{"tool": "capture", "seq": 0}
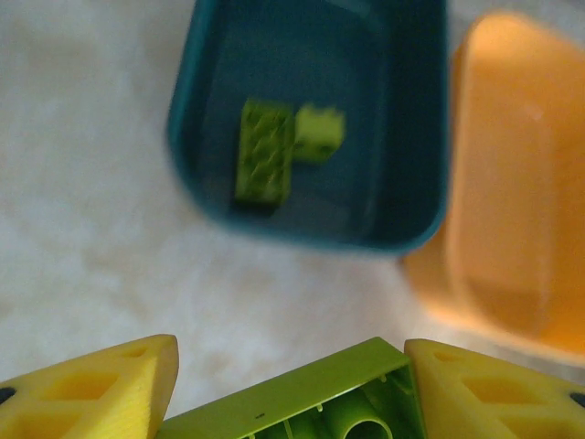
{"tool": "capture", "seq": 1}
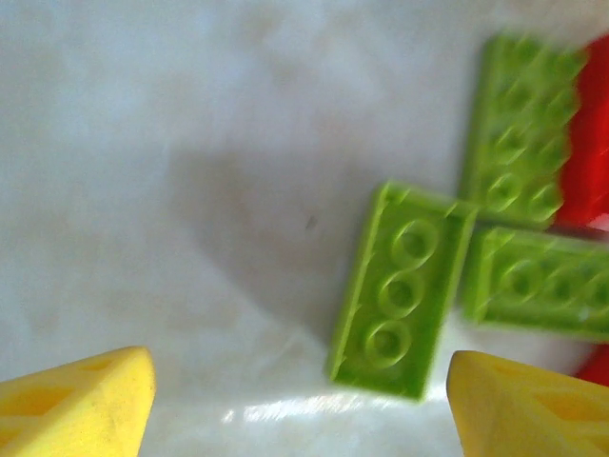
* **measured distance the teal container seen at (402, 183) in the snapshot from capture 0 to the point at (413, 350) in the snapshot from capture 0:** 7in
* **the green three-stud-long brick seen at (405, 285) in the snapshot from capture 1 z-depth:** 5in
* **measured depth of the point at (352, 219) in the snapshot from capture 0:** 10in
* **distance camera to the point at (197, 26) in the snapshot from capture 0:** 8in
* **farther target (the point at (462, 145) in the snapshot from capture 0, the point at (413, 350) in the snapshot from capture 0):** the point at (462, 145) in the snapshot from capture 0
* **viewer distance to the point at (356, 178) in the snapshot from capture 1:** 5in
